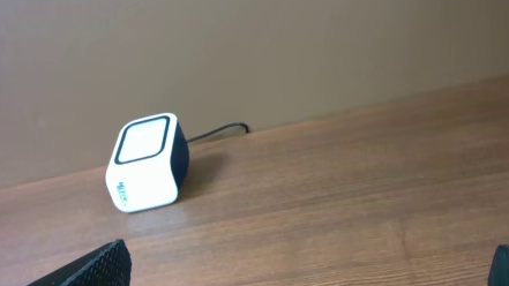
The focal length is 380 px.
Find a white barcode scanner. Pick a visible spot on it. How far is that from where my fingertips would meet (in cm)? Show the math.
Where the fingertips would meet: pixel (308, 261), depth ≈ 9.5 cm
White barcode scanner: pixel (149, 160), depth ≈ 48.2 cm
Forward = object depth - fingertip depth = 48.2 - 9.5 = 38.7 cm
Right of the fingertips ≈ -20.6 cm
Down from the fingertips ≈ 1.2 cm
Total distance = √(forward² + right² + down²) = √(38.7² + (-20.6)² + 1.2²) = 43.9 cm
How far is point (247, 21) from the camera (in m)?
0.565
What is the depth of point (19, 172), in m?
0.667
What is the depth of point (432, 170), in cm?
43.2
